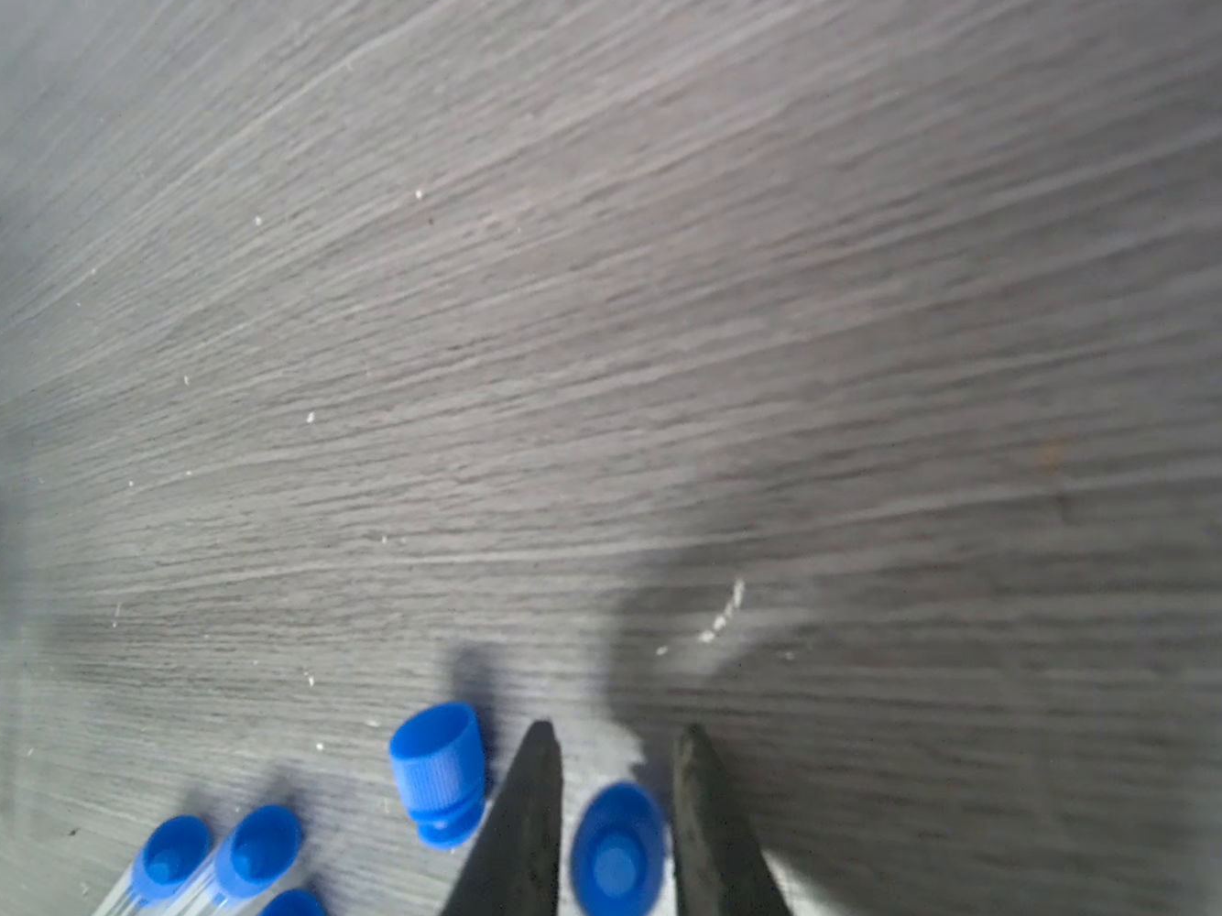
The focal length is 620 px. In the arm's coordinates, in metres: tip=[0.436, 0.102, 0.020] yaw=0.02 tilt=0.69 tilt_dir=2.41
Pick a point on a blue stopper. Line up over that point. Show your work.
Blue stopper: pixel (616, 855)
Where the gripper would land: (664, 730)
Offset right in the image ≈ -0.001 m
Offset up in the image ≈ -0.011 m
Image right, in the arm's axes = (cos(yaw), sin(yaw)) = (cos(0.02), sin(0.02)) = (1.000, 0.020)
Image up, in the arm's axes = (-sin(yaw), cos(yaw)) = (-0.020, 1.000)
Move = offset right × image right + offset up × image up = -0.001 × (1.000, 0.020) + (-0.011) × (-0.020, 1.000) = (-0.001, -0.011) m
Goal = tip + move = (0.436, 0.102) + (-0.001, -0.011) = (0.435, 0.091) m
Distance to move = √((-0.001)² + (-0.011)²) = 0.011 m
Lined up before moving (within 0.02 m)? 0.011 < 0.02, so yes
